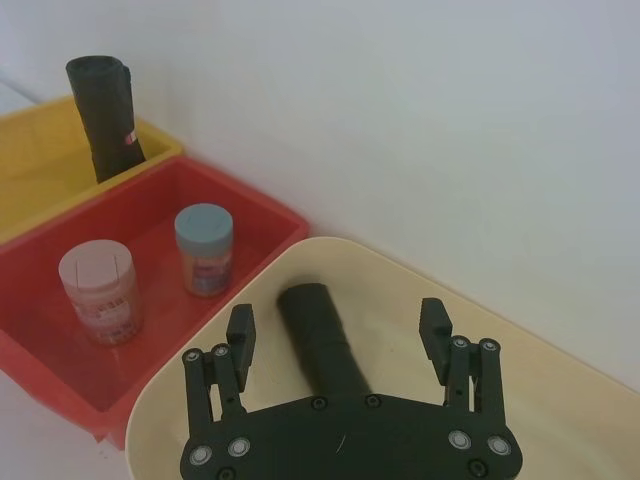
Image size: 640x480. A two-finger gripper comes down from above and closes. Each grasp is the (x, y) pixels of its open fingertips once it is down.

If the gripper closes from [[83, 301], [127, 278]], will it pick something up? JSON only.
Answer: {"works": false, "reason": "too_narrow"}

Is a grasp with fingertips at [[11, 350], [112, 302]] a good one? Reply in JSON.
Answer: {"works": false, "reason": "finger_hits_object"}

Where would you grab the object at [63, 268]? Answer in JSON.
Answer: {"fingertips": [[55, 305], [150, 271]]}

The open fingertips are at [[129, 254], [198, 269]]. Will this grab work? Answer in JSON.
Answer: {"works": false, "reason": "finger_hits_object"}

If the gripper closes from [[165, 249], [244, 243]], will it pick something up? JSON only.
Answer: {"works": true}

